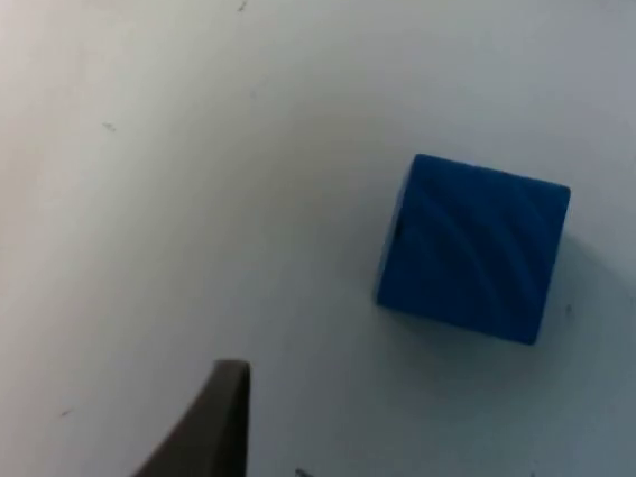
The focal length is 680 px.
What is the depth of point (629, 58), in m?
0.264
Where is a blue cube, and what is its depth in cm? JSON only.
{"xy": [475, 235], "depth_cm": 21.2}
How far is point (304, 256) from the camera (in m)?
0.269
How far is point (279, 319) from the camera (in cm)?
26.7
